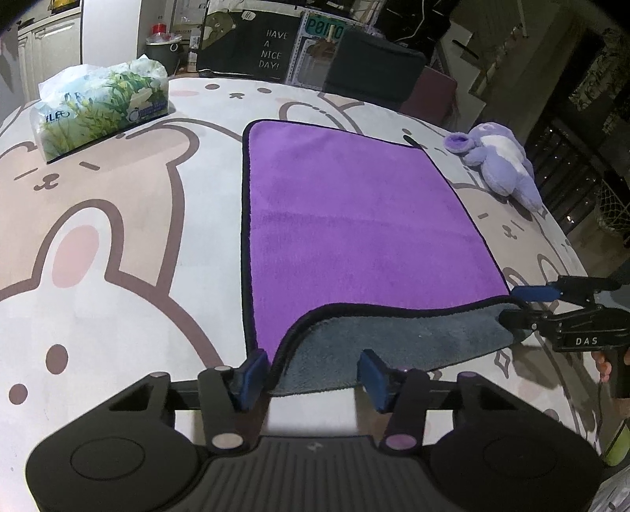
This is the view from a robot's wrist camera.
Query: So how far away from us is the spot at pixel (438, 131) in this picture?
Result: 53.2cm.
Query: Give the depth of the spot at pixel (77, 193) relative to the camera.
Result: 20.6cm.
Query: How far into the scene is the spot at pixel (284, 232), counting from the camera?
Result: 23.8cm.
Query: i need the depth for the spot at pixel (343, 340)
Result: 17.3cm.
Query: Determine whether the spot at pixel (85, 355) or the spot at pixel (369, 101) is closer to the camera.
Result: The spot at pixel (85, 355).
Query: How far are the spot at pixel (438, 131) and the spot at pixel (85, 355) from each other?
Result: 68.7cm.
Query: What's the depth of the spot at pixel (209, 384) in this frame?
Result: 9.0cm.
